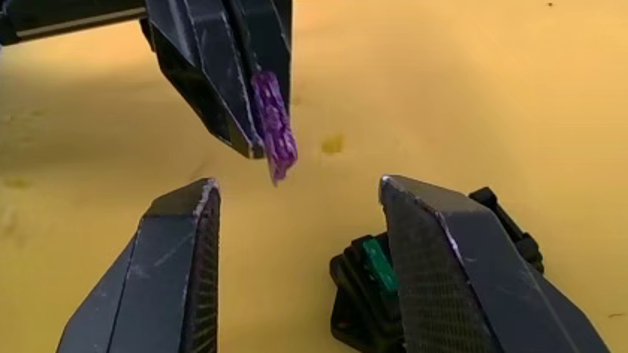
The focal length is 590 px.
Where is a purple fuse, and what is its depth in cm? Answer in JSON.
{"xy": [271, 108], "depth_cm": 11.6}
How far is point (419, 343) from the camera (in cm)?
8.4
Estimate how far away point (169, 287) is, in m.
0.07
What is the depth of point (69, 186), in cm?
27.4
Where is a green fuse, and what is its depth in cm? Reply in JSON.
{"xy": [380, 265], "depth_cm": 19.3}
